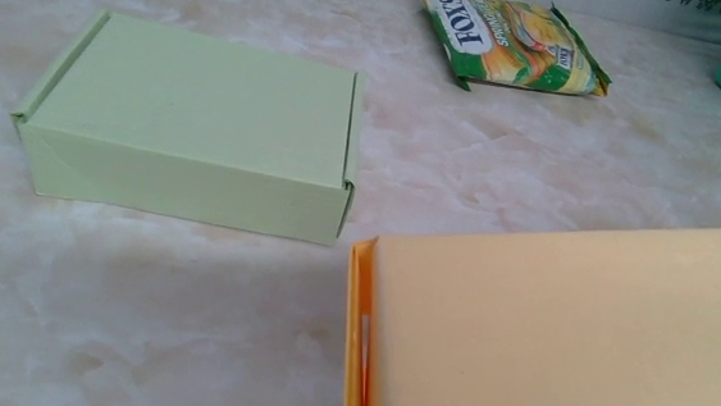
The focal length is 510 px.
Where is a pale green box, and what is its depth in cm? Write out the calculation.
Location: (151, 117)
Opposite edges: (28, 94), (356, 152)
Span in pixels = sqrt((356 - 28)^2 + (152 - 94)^2) = 333 px
True span ≈ 15.1 cm
Distance from the camera = focal length * true span / span in pixels = 510 * 15.1 / 333 = 23.1 cm
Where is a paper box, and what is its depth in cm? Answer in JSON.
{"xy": [533, 373], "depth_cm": 6.1}
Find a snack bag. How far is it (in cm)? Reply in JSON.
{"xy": [521, 44], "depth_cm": 41.9}
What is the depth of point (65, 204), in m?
0.241
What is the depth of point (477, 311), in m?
0.066
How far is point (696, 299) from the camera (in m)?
0.069
